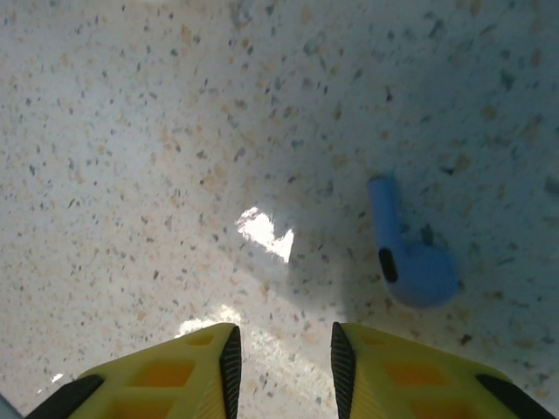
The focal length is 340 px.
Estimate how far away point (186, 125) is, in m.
0.103
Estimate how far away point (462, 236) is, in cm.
7.9
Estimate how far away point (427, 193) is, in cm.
8.0
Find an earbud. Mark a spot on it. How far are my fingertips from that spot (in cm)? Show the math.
Where the fingertips would meet: pixel (285, 339), depth ~ 9.3 cm
Earbud: pixel (420, 275), depth ~ 7.6 cm
Forward = object depth - fingertip depth = 7.6 - 9.3 = -1.7 cm
Right of the fingertips ~ 3.0 cm
Down from the fingertips ~ -2.1 cm
Total distance = sqrt(forward**2 + right**2 + down**2) = sqrt((-1.7)**2 + 3.0**2 + (-2.1)**2) = 4.0 cm
